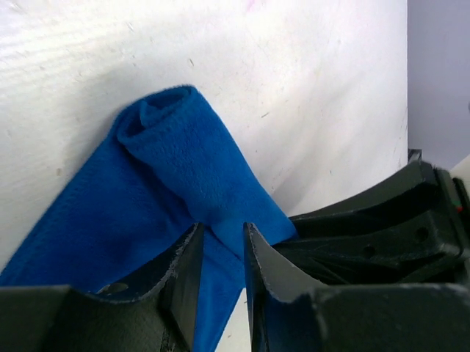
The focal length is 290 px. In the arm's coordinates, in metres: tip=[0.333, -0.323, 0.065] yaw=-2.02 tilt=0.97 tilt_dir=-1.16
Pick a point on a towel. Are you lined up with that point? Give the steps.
Towel: at (169, 170)
Where the gripper would land if lowered straight down: (176, 208)
Gap right in the image ≈ -0.015 m
Gap up in the image ≈ 0.027 m
Image right, in the arm's axes = (cos(yaw), sin(yaw)) = (cos(-2.02), sin(-2.02)) = (-0.434, -0.901)
Image up, in the arm's axes = (-sin(yaw), cos(yaw)) = (0.901, -0.434)
Move = gap right · image right + gap up · image up = -0.015 · (-0.434, -0.901) + 0.027 · (0.901, -0.434) = (0.031, 0.002) m
New position = tip + move = (0.333, -0.323) + (0.031, 0.002) = (0.364, -0.321) m
Distance to move = √(0.031² + 0.002²) = 0.031 m
Lined up (within 0.02 m)? 0.031 ≥ 0.02, so no
